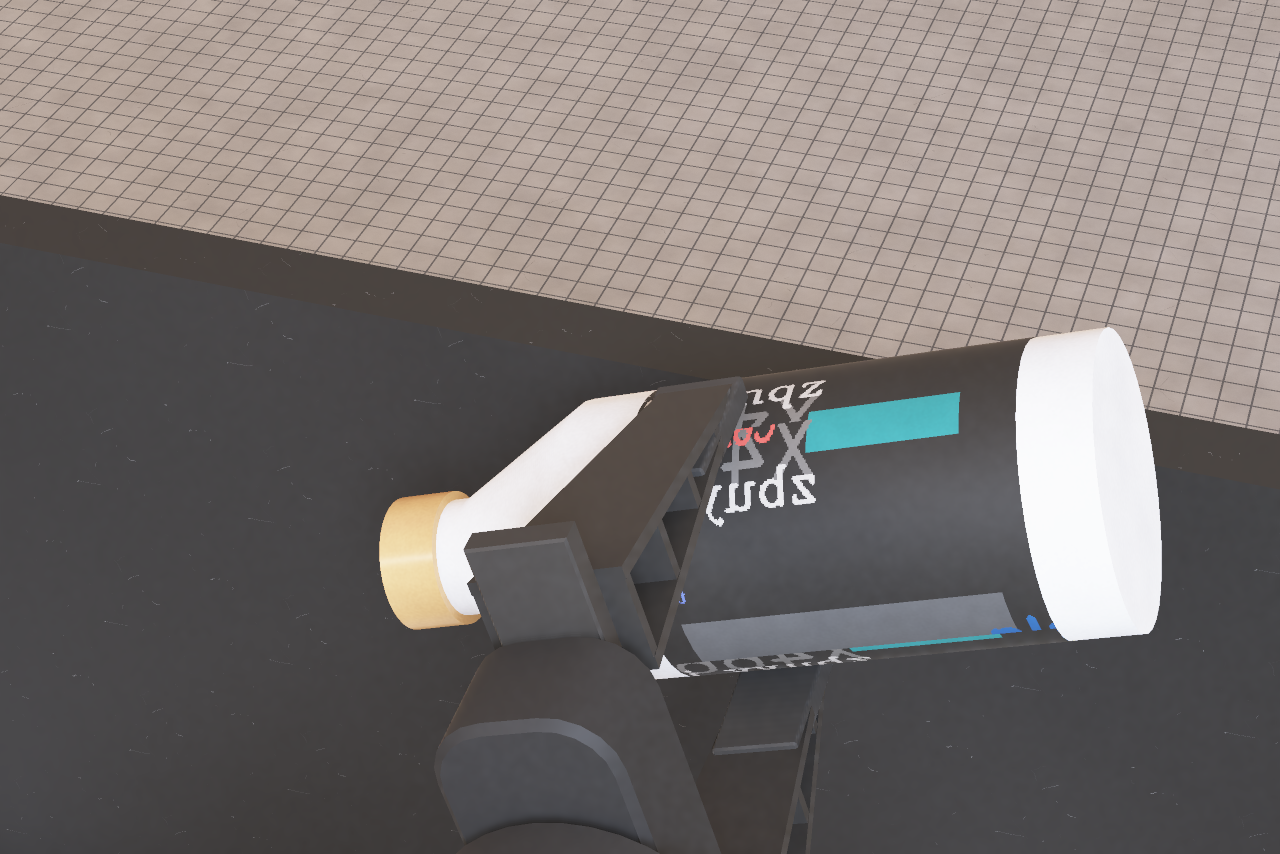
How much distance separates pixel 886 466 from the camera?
48.6 cm

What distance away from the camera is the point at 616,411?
0.52m

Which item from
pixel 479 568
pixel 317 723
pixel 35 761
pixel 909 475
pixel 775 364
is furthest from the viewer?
pixel 35 761

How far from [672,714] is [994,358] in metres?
0.19

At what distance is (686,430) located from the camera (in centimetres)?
48.3

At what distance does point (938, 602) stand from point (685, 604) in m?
0.05

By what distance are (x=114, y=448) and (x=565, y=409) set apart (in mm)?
137

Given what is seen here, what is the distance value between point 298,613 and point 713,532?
21.2cm

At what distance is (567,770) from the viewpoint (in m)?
0.41

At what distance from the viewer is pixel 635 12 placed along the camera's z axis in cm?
294.8

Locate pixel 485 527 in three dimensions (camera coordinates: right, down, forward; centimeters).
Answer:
(-3.3, 2.2, 53.2)

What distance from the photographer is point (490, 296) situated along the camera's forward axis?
2.001ft

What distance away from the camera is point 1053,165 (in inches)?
104.95

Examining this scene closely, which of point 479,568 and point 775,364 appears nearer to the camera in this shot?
point 479,568

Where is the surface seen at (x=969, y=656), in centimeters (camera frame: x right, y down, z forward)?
(8.1, 5.6, 60.7)

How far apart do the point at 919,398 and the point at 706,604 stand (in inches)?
2.38

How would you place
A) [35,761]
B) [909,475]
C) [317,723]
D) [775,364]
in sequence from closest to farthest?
1. [909,475]
2. [775,364]
3. [317,723]
4. [35,761]

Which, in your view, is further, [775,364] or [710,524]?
[775,364]

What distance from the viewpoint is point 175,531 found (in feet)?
2.21

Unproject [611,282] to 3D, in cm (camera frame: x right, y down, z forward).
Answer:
(-2.9, -14.6, 250.0)

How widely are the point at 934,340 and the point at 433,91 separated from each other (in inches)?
28.20

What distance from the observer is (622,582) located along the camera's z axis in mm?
423
